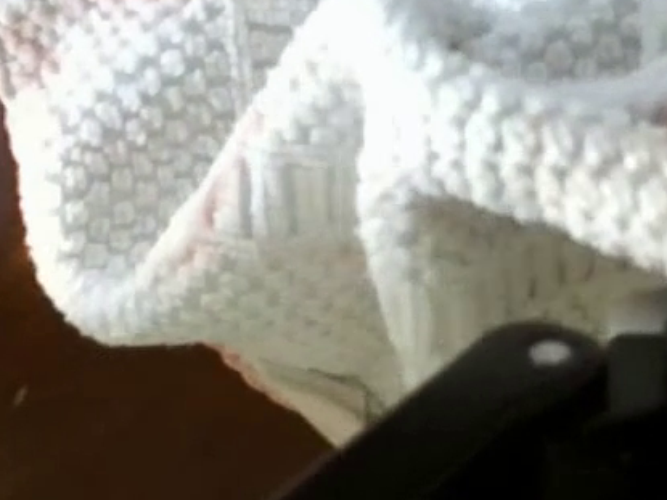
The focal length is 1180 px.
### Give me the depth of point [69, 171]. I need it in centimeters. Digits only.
21.3

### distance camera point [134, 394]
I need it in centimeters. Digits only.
25.4

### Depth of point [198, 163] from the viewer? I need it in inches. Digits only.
8.3

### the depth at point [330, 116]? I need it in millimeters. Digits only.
169

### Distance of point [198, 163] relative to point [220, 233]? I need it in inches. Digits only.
1.0

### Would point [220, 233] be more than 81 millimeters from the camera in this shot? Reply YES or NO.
YES

